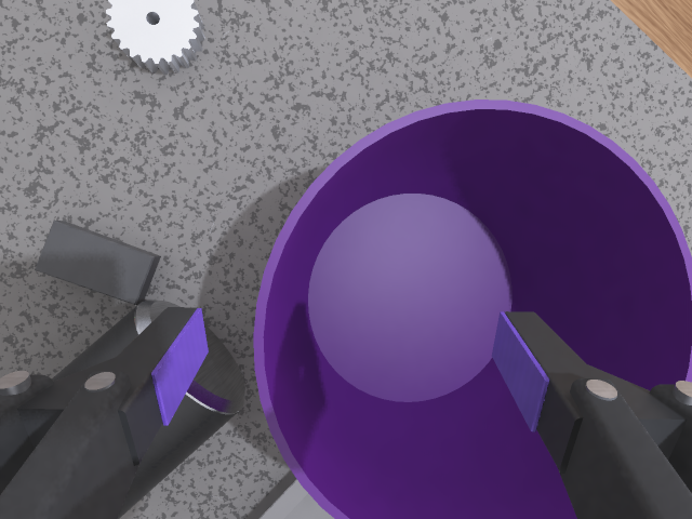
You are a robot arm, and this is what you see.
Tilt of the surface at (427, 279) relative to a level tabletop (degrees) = 0
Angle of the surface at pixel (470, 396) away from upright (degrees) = 23
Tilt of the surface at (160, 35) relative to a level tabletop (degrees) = 0
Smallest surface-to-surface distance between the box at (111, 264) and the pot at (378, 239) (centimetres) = 7.7
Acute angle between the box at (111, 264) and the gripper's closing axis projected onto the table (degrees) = 21
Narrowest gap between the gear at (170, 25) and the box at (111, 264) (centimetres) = 9.8
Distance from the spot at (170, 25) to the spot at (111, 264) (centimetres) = 13.5
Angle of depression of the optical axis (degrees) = 83
